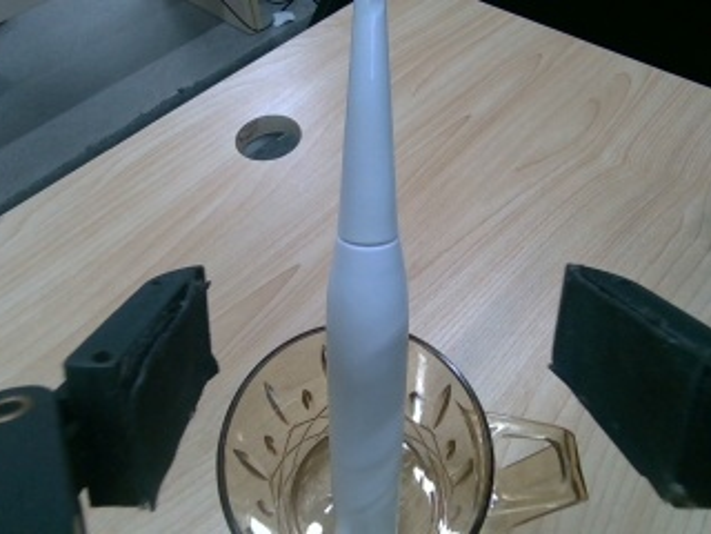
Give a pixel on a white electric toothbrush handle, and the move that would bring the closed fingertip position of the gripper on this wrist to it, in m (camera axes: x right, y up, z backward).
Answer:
(365,290), offset (-0.002, 0.002, -0.005)

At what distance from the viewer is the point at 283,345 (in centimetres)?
15.0

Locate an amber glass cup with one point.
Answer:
[272, 468]

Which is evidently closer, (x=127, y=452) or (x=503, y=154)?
(x=127, y=452)

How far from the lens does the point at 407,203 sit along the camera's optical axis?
31.3 centimetres

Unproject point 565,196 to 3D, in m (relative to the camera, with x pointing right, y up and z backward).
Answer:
(0.132, 0.044, -0.310)

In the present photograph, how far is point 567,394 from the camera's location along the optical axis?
23.9cm

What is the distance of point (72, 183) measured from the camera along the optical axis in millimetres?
338

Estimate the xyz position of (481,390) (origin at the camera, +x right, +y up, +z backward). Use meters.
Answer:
(0.062, -0.061, -0.243)

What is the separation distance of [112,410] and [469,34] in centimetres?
43.3

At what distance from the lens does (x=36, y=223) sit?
31.9cm

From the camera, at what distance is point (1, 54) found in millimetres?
1485

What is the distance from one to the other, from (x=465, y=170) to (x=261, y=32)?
1369 mm

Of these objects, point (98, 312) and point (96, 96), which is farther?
point (96, 96)

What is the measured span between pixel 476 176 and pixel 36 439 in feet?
0.996

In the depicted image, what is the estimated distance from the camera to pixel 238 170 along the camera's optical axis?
337 millimetres

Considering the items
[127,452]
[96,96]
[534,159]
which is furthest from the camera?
[96,96]

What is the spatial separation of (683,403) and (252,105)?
1.194ft

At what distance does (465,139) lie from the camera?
34.3cm
